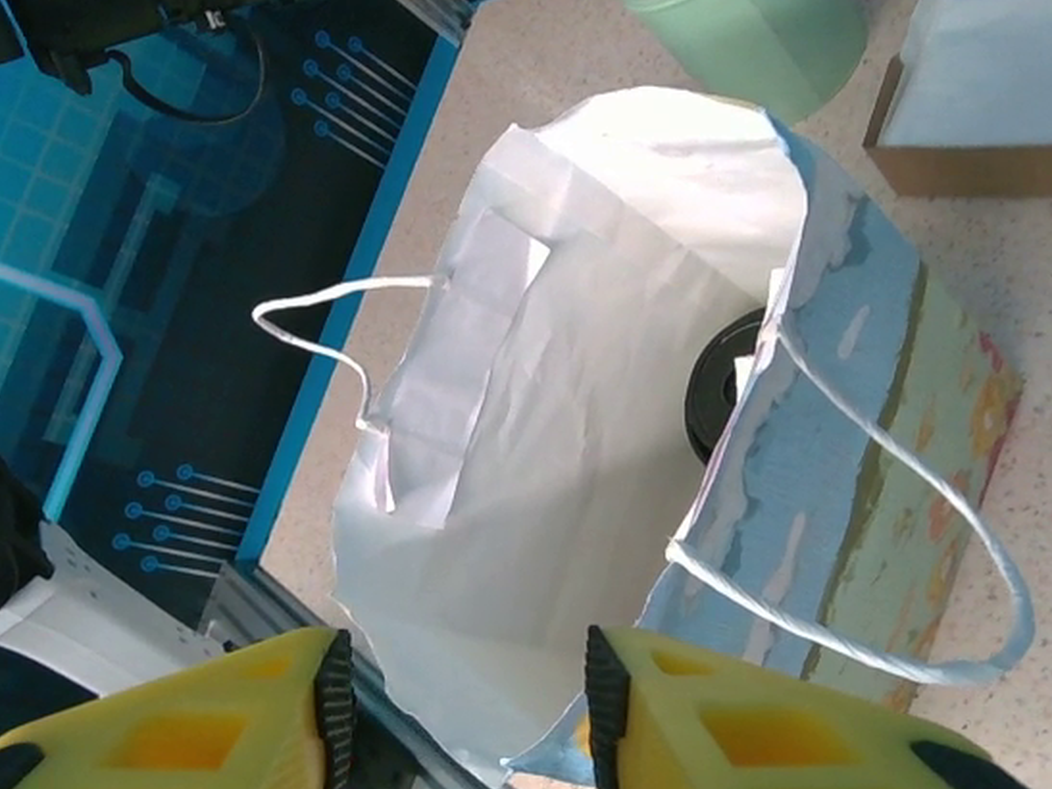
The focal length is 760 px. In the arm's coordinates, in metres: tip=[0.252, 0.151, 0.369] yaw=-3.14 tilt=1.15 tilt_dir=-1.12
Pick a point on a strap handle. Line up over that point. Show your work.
Strap handle: at (956, 672)
Going straight down, the gripper lands at: (1033, 749)
Gap right in the picture ≈ 0.023 m, after correcting for the viewing angle (in raw pixels, the point is left of the landing spot)
Gap up in the picture ≈ 0.009 m
Picture right, in the arm's axes = (cos(yaw), sin(yaw)) = (cos(-3.14), sin(-3.14)) = (-1.000, -0.002)
Picture up, in the arm's axes = (-sin(yaw), cos(yaw)) = (0.002, -1.000)
Move = gap right * picture right + gap up * picture up = 0.023 * (-1.000, -0.002) + 0.009 * (0.002, -1.000) = (-0.023, -0.009) m
Goal = tip + move = (0.252, 0.151) + (-0.023, -0.009) = (0.229, 0.142) m
Length of the move = sqrt((-0.023)^2 + (-0.009)^2) = 0.025 m
Lined up before the move (within 0.02 m)? 0.025 >= 0.02, so no
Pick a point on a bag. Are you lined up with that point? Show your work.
Bag: at (524, 485)
Going straight down, the gripper lands at: (1033, 749)
Gap right in the picture ≈ -0.141 m
Gap up in the picture ≈ 0.112 m
Picture right, in the arm's axes = (cos(yaw), sin(yaw)) = (cos(-3.14), sin(-3.14)) = (-1.000, -0.002)
Picture up, in the arm's axes = (-sin(yaw), cos(yaw)) = (0.002, -1.000)
Move = gap right * picture right + gap up * picture up = -0.141 * (-1.000, -0.002) + 0.112 * (0.002, -1.000) = (0.141, -0.112) m
Goal = tip + move = (0.252, 0.151) + (0.141, -0.112) = (0.393, 0.039) m
Length of the move = sqrt(0.141^2 + (-0.112)^2) = 0.180 m
Lined up (within 0.02 m)? 0.180 >= 0.02, so no
